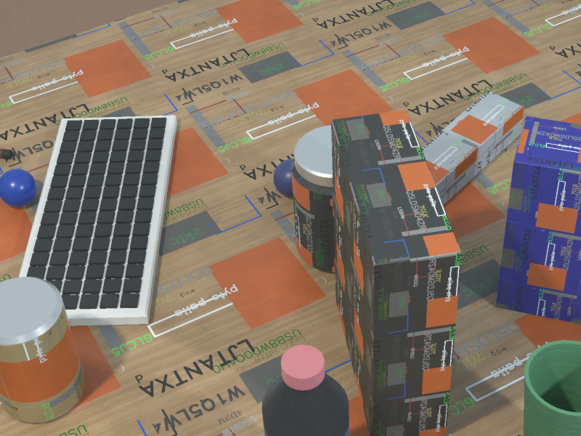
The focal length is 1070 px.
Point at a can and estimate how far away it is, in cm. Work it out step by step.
Position in the image: (36, 352)
Edges: (42, 279), (42, 421)
Span in pixels = 421 - 279 = 142 px
Real span ≈ 12.5 cm
Depth = focal length * real span / span in pixels = 1070 * 12.5 / 142 = 94.2 cm
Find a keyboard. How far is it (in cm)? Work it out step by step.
Position in the image: (103, 216)
Edges: (37, 208), (162, 226)
Span in pixels = sqrt((162 - 37)^2 + (226 - 208)^2) = 126 px
Real span ≈ 13.4 cm
Depth = focal length * real span / span in pixels = 1070 * 13.4 / 126 = 113.8 cm
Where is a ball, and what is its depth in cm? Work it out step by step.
Position in the image: (17, 187)
Edges: (18, 168), (18, 206)
Span in pixels = 206 - 168 = 38 px
Real span ≈ 3.9 cm
Depth = focal length * real span / span in pixels = 1070 * 3.9 / 38 = 109.8 cm
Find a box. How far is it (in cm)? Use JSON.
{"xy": [393, 274], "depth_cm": 74.5}
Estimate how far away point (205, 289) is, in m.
1.023
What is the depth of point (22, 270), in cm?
103.3
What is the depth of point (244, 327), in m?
0.986
